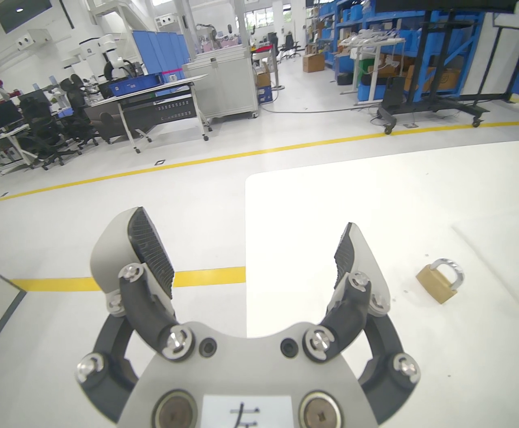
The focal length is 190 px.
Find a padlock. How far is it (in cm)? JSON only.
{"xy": [439, 280], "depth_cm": 23.2}
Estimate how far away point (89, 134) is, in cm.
365.0
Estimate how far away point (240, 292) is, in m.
1.079
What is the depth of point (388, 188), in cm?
40.6
